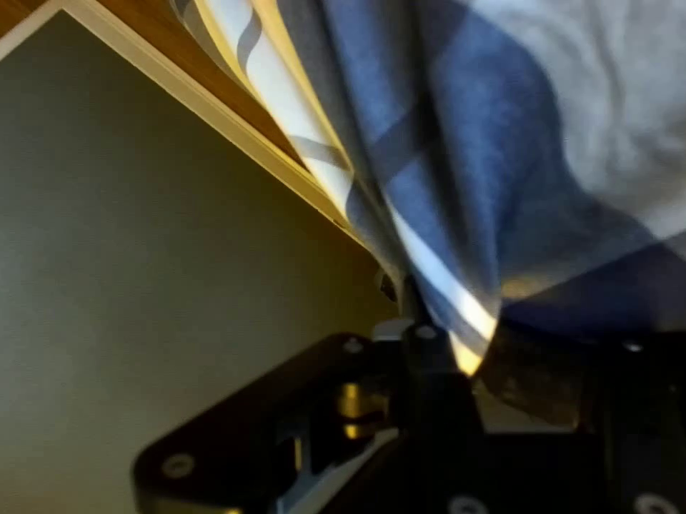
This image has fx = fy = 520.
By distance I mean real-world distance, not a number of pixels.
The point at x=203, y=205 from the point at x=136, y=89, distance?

0.48 m

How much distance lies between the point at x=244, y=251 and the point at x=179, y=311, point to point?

0.31 m

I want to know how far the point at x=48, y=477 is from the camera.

1.42 m

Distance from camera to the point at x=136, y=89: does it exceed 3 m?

no

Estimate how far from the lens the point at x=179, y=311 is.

1.68 m

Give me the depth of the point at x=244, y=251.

1.85 m

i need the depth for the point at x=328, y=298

1.94 m

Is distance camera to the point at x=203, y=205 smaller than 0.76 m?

no

